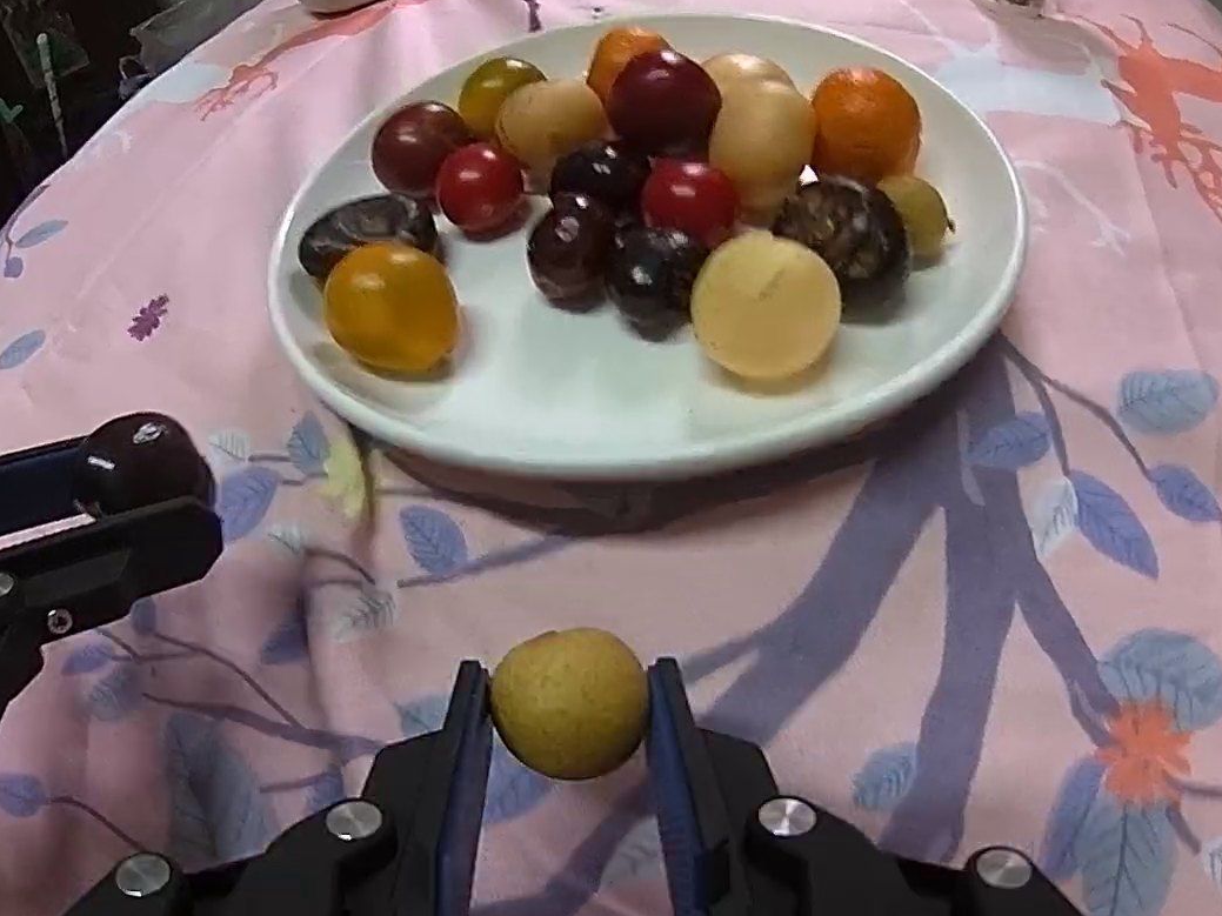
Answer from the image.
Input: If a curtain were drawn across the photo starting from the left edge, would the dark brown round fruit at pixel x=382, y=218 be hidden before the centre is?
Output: yes
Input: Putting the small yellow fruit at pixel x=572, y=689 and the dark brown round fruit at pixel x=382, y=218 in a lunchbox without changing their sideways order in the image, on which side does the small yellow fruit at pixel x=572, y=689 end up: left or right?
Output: right
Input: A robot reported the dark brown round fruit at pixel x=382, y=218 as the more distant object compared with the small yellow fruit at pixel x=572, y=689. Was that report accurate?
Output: yes
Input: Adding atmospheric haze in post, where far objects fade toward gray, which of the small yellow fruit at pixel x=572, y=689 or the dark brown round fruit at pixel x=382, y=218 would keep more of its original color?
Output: the small yellow fruit
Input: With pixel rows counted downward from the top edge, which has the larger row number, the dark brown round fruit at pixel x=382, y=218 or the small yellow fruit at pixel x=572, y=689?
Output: the small yellow fruit
